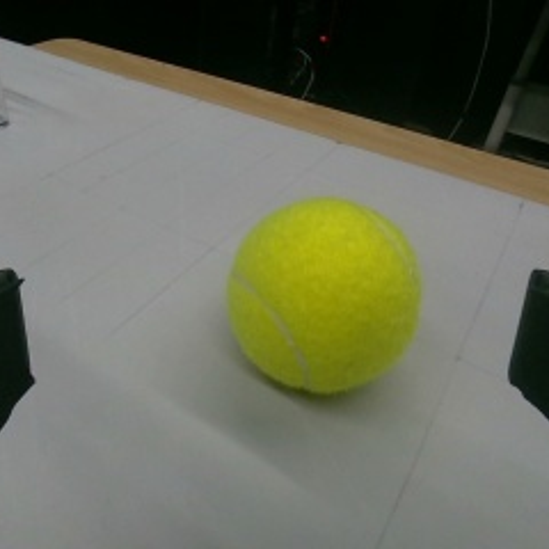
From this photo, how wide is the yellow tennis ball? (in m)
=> 0.061 m
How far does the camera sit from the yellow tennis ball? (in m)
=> 0.145 m
